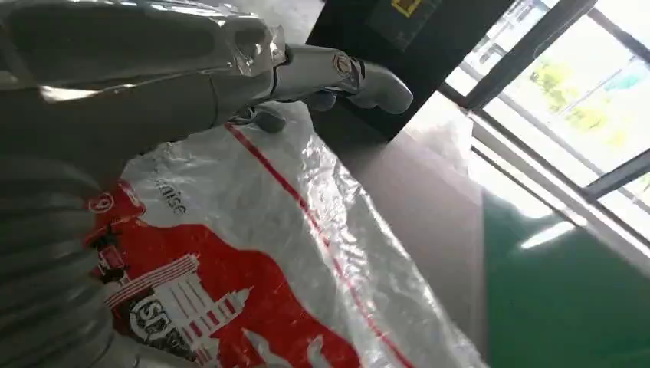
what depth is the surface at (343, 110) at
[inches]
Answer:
16.6 inches
